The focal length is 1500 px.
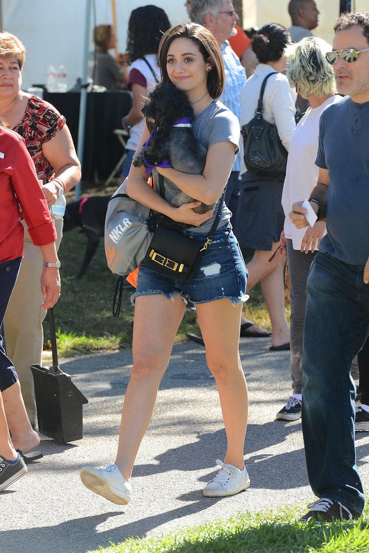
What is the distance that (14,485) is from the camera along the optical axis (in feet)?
23.3

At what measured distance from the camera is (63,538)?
19.4ft

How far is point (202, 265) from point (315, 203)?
1.91ft

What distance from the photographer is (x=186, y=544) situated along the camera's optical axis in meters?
5.37

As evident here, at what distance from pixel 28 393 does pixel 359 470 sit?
87.2 inches

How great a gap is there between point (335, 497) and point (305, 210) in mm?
1164

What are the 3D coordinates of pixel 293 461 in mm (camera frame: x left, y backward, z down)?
(-557, -7656, 944)

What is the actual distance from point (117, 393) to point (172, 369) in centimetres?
120

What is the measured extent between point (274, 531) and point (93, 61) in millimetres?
20092

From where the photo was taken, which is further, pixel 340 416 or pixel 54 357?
pixel 54 357

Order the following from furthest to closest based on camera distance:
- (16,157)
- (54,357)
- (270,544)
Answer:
1. (54,357)
2. (16,157)
3. (270,544)

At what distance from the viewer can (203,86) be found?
6609 mm

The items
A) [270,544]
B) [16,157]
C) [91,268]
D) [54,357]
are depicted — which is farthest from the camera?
[91,268]

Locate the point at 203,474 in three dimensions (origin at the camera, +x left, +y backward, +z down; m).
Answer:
(-0.09, -7.34, 0.97)

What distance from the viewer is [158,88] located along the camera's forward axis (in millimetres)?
6551

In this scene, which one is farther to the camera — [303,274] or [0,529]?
[303,274]

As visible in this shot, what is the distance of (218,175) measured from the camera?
249 inches

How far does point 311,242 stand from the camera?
6.85 m

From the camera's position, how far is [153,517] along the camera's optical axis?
20.6 feet

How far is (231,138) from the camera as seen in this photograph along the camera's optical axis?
20.9 feet

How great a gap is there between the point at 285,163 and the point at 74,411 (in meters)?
3.48

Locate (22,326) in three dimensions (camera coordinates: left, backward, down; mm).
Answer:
(907, -8391, 281)

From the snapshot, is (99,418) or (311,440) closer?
(311,440)
